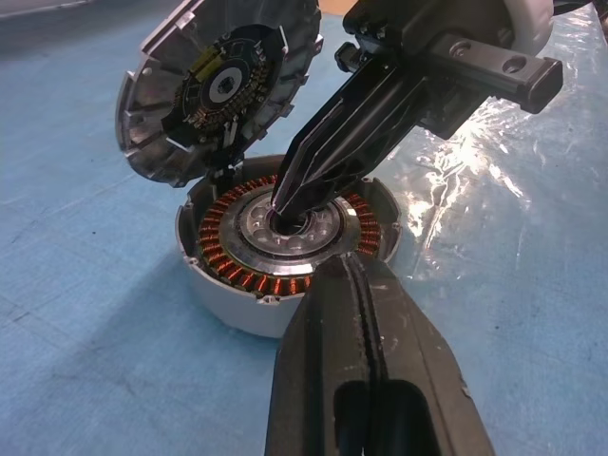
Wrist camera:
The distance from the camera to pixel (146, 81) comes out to 0.104 m.
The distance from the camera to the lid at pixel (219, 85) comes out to 0.137 m.
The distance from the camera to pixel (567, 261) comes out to 0.177 m.
